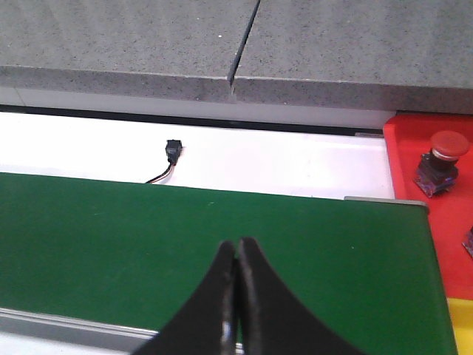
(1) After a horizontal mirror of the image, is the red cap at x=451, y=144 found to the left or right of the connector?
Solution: left
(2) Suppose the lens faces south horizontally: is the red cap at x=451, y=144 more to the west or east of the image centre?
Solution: west
